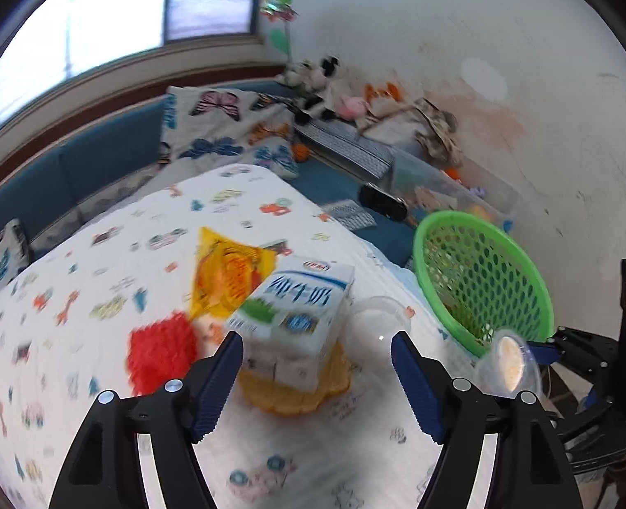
(1) Please tell me the depth of the surface at (528, 240) as seen from the camera. [centimeters]
Solution: 69.8 centimeters
(2) Has the surface at (349, 400) got more than 10 centimeters of space between it and the camera? Yes or no?
Solution: Yes
(3) Can you measure the surface at (309, 468) to the surface at (528, 240)? [centimeters]
Solution: 101.6 centimeters
